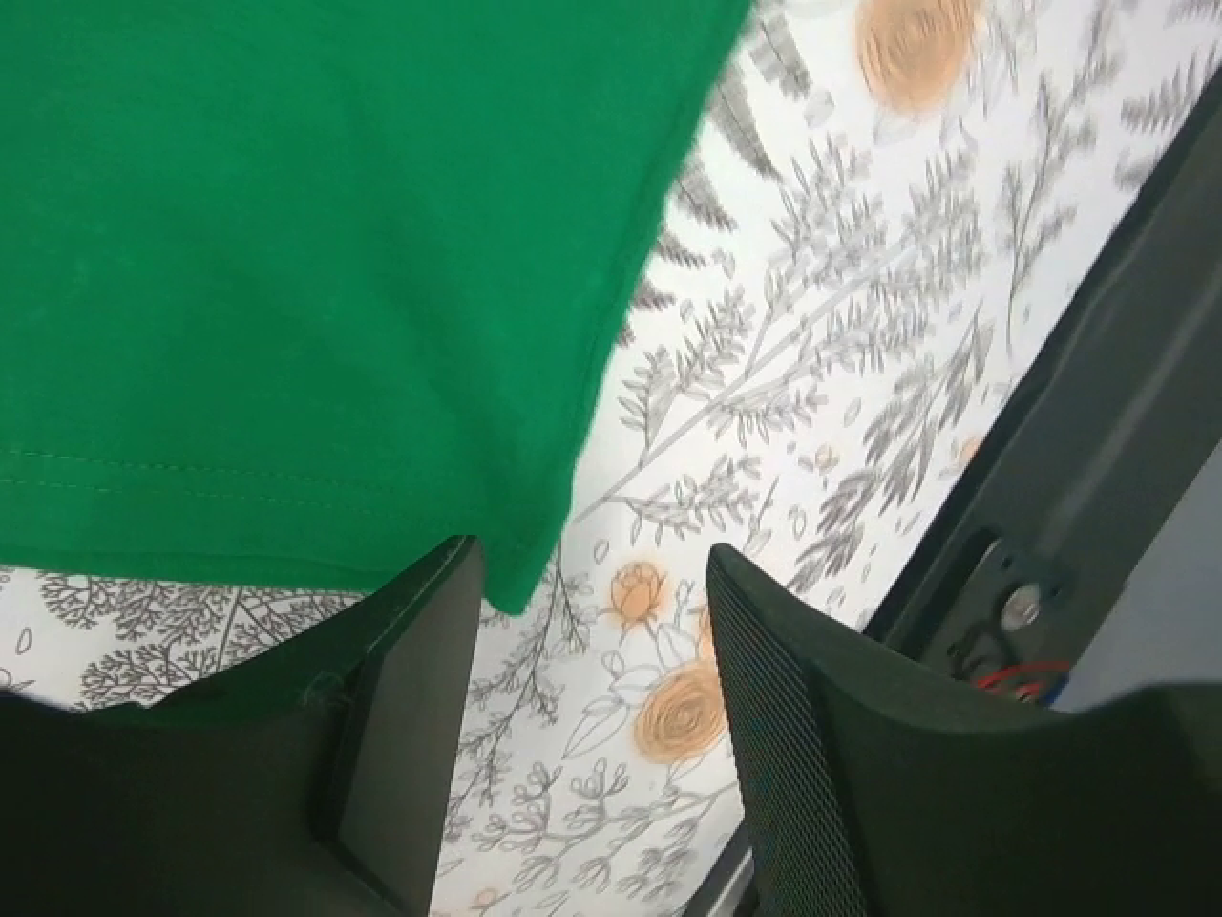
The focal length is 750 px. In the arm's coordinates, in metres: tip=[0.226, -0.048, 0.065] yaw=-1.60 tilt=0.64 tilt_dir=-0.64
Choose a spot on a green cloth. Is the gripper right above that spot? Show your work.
Green cloth: at (325, 243)
Spot straight below the gripper: (514, 471)
Offset right in the image: about -0.040 m
Offset up in the image: about 0.058 m
Image right, in the arm's axes = (cos(yaw), sin(yaw)) = (cos(-1.60), sin(-1.60)) = (-0.029, -1.000)
Image up, in the arm's axes = (-sin(yaw), cos(yaw)) = (1.000, -0.029)
Move = offset right * image right + offset up * image up = -0.040 * (-0.029, -1.000) + 0.058 * (1.000, -0.029) = (0.059, 0.038) m
Target = tip + move = (0.226, -0.048) + (0.059, 0.038) = (0.285, -0.010) m
Distance to move = sqrt(0.059^2 + 0.038^2) = 0.070 m
Lined up (within 0.02 m)? 0.070 >= 0.02, so no
